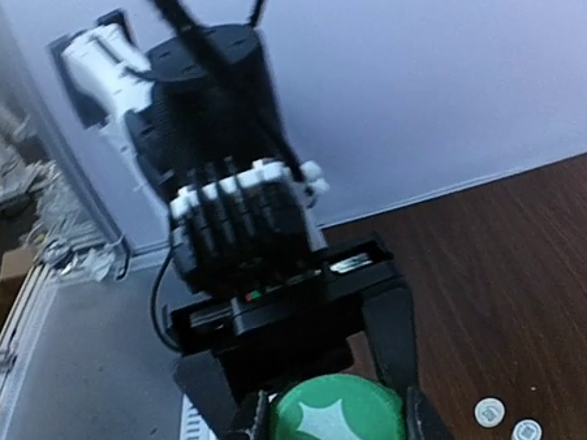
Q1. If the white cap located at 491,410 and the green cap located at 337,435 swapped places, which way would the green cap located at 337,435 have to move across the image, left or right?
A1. right

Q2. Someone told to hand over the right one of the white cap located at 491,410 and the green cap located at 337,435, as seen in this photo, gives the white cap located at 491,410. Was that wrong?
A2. no

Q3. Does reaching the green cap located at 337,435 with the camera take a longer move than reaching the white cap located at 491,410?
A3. no

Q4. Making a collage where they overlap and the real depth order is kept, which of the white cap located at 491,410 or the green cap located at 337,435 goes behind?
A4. the white cap

